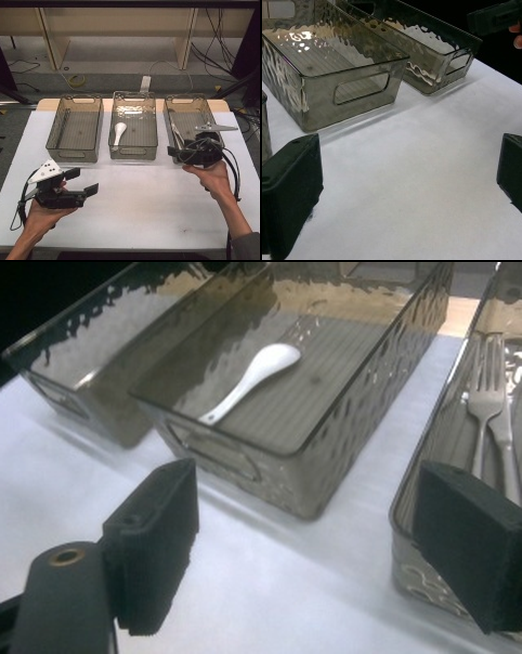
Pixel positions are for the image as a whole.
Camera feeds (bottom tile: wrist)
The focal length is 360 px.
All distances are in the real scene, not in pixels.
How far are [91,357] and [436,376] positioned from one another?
0.380m

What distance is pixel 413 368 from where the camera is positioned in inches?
12.03

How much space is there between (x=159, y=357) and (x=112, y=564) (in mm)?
298

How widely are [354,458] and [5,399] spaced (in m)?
0.445

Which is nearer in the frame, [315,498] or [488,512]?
[488,512]

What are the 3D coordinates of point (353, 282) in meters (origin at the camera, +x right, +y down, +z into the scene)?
(0.098, -0.187, 0.372)

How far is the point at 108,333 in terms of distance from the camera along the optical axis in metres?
0.435

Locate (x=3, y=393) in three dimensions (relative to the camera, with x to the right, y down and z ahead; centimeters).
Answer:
(-33.2, -8.4, 46.8)

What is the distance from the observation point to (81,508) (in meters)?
0.312

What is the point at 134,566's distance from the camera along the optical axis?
6.4cm

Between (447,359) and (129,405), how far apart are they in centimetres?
28.5

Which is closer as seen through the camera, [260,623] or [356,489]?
[260,623]

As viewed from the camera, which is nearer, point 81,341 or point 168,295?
point 81,341

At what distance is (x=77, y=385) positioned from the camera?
0.429 meters

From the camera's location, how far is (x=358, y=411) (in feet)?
0.764

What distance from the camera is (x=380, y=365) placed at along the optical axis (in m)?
0.238

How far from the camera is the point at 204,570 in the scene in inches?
9.67
